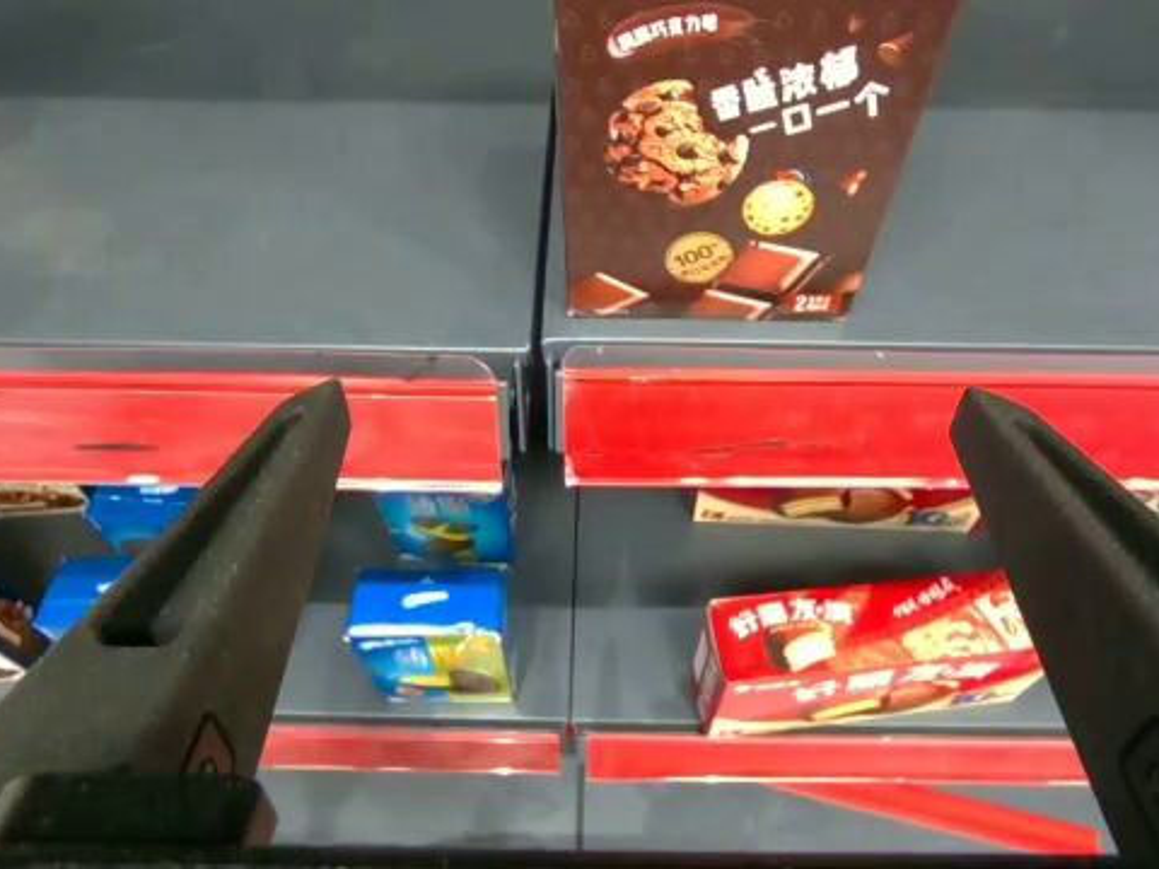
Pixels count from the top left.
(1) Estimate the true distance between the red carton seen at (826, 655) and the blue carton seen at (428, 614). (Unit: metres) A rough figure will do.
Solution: In the real scene, the red carton seen at (826, 655) and the blue carton seen at (428, 614) are separated by 0.25 metres, point to point.
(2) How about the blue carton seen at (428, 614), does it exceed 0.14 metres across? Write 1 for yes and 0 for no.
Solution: 0
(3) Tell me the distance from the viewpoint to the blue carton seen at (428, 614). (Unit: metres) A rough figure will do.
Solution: From the lens, the blue carton seen at (428, 614) is about 0.49 metres away.
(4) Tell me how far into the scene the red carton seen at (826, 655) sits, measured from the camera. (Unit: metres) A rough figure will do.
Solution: The red carton seen at (826, 655) is at a depth of 0.49 metres.
